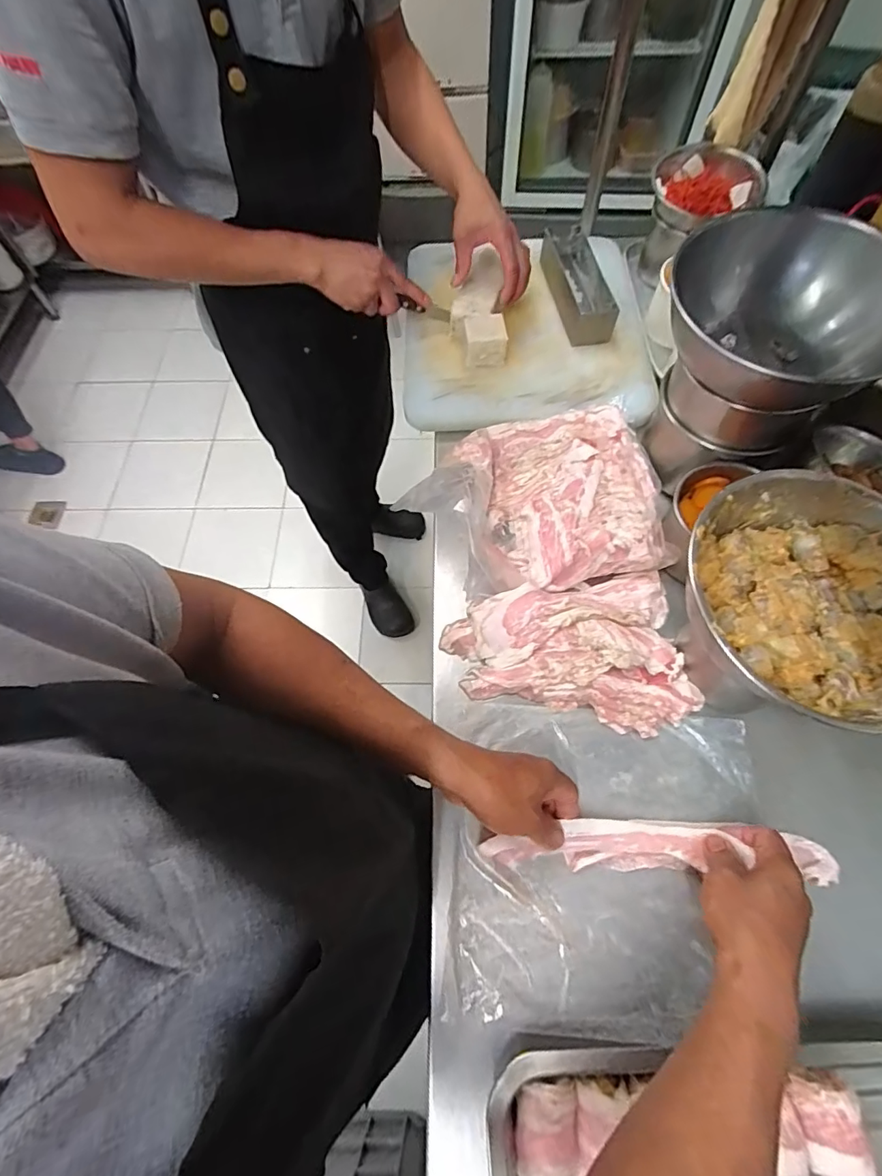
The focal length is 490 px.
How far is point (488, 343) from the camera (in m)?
0.65
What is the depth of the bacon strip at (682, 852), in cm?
41.7
